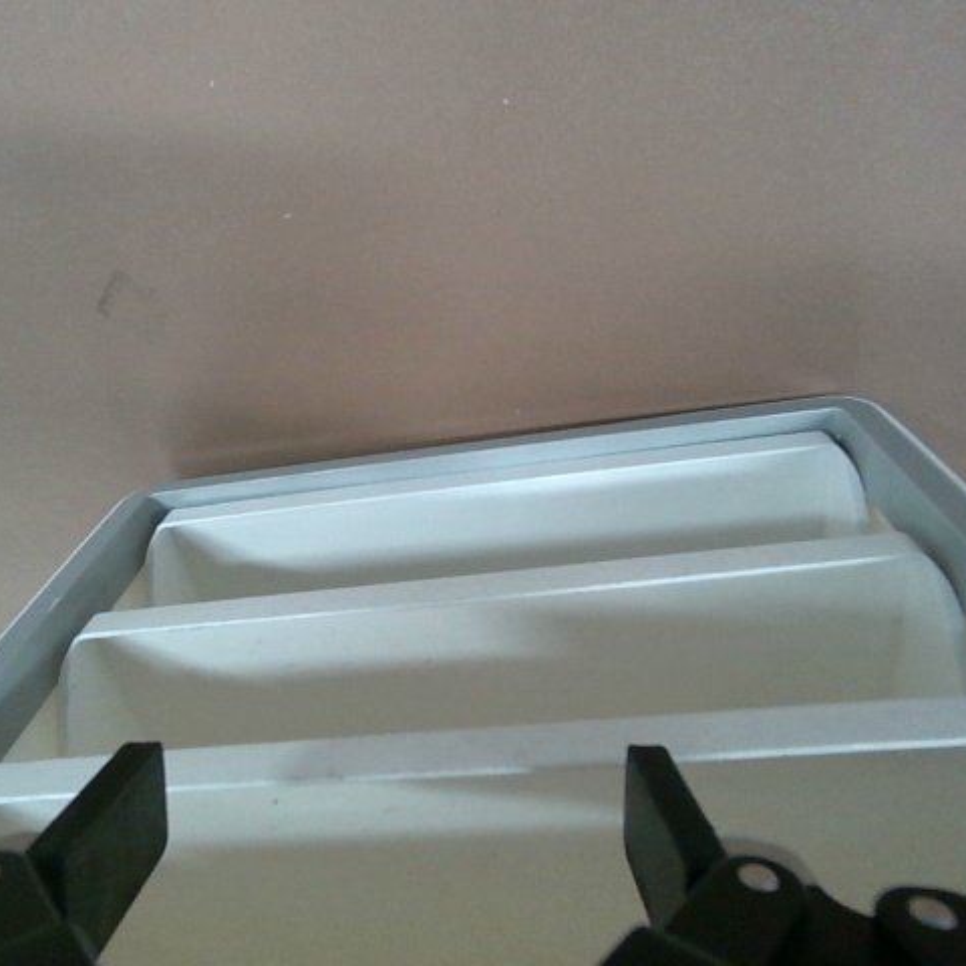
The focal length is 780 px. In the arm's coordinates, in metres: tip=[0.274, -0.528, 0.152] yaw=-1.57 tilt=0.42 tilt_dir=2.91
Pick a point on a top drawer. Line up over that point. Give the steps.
Top drawer: pixel (502, 806)
Going straight down, the gripper lands at: (399, 767)
Gap right in the image ≈ 0.023 m
Gap up in the image ≈ -0.008 m
Image right, in the arm's axes = (cos(yaw), sin(yaw)) = (cos(-1.57), sin(-1.57)) = (0.001, -1.000)
Image up, in the arm's axes = (-sin(yaw), cos(yaw)) = (1.000, 0.001)
Move = gap right * image right + gap up * image up = 0.023 * (0.001, -1.000) + (-0.008) * (1.000, 0.001) = (-0.008, -0.023) m
Goal = tip + move = (0.274, -0.528) + (-0.008, -0.023) = (0.266, -0.551) m
Distance to move = sqrt((-0.008)^2 + (-0.023)^2) = 0.024 m
Already lined up (within 0.02 m)? 0.024 >= 0.02, so no
